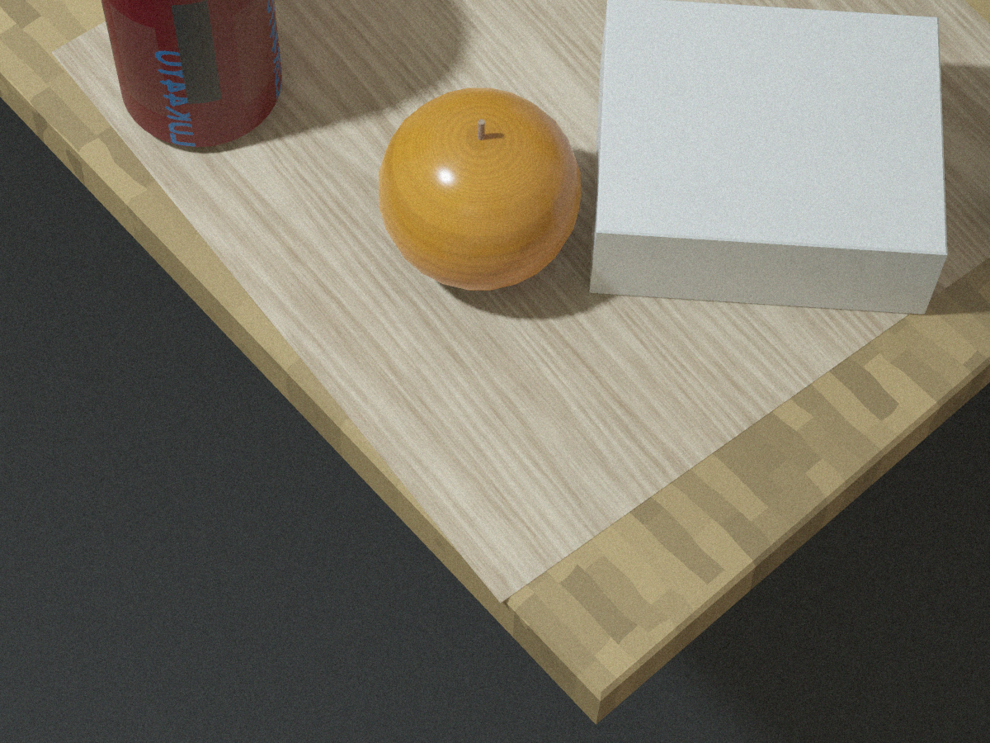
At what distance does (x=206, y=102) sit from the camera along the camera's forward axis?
0.878 meters

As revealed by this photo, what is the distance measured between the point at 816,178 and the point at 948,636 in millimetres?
743

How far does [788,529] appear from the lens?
2.752 ft

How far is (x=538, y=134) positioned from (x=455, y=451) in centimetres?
12.3

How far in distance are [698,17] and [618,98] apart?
0.051 meters

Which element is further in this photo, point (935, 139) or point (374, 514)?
point (374, 514)

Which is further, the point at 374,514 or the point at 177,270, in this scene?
the point at 374,514

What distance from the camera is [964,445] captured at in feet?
5.237

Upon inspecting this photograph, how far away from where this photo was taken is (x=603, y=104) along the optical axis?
869mm

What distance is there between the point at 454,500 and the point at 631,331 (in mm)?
100

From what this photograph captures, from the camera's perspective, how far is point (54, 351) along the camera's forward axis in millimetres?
1615

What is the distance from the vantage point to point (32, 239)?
165.8cm

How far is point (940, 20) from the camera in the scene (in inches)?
37.36

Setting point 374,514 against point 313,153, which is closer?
point 313,153

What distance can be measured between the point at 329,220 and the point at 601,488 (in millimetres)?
157

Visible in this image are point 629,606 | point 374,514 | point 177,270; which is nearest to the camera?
point 629,606

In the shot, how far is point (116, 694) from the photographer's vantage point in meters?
1.496

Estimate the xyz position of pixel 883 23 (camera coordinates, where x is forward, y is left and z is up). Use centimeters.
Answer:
(88.9, -15.3, 13.7)

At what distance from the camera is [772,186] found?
2.799 ft

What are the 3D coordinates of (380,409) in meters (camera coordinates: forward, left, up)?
(0.858, 0.044, -0.014)

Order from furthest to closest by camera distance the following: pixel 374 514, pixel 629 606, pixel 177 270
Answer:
pixel 374 514, pixel 177 270, pixel 629 606

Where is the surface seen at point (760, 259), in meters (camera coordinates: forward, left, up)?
(0.853, -0.100, 0.042)

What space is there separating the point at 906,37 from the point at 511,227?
0.183m
